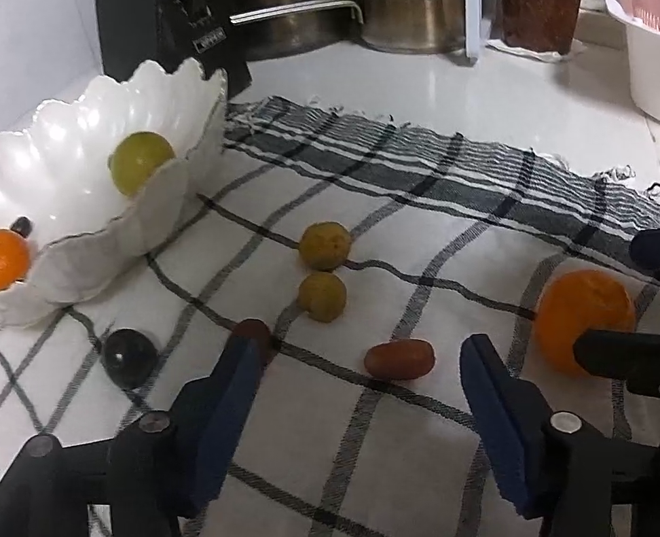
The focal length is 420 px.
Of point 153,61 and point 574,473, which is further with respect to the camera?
point 153,61

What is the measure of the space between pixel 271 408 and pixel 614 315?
145mm

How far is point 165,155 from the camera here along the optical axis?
255 mm

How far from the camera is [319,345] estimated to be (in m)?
0.187

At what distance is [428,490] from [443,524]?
0.049 feet

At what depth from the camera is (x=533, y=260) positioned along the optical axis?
0.652 ft

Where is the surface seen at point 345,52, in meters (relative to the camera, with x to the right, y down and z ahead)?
(0.016, -0.255, 0.448)

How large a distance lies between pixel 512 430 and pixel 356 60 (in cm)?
44.2

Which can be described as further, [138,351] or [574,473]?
[138,351]

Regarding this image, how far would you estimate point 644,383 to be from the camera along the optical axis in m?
0.096

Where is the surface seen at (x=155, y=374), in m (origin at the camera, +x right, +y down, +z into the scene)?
(-0.086, 0.053, 0.188)

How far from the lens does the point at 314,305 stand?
188mm

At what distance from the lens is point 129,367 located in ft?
0.578

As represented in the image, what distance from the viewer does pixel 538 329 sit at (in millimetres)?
156

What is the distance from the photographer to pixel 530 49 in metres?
0.387

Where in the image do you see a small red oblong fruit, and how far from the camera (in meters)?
(400,361), 0.164 meters

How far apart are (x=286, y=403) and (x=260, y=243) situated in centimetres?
10.1
